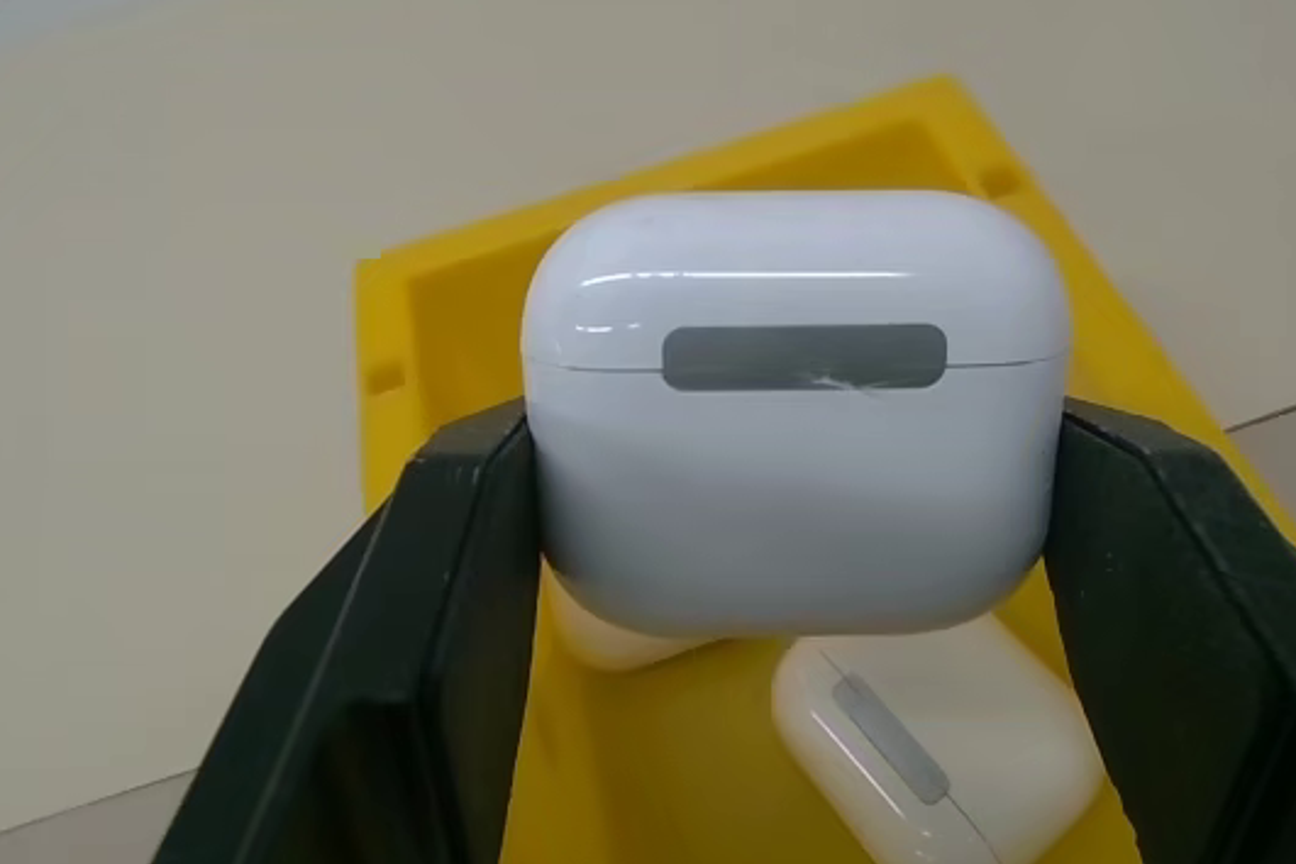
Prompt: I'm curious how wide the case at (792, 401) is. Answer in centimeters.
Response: 4.7 cm

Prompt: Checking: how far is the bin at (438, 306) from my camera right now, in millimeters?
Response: 184 mm

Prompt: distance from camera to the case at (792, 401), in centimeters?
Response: 8.2 cm

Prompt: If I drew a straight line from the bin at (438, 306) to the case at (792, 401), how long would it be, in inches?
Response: 4.6 in

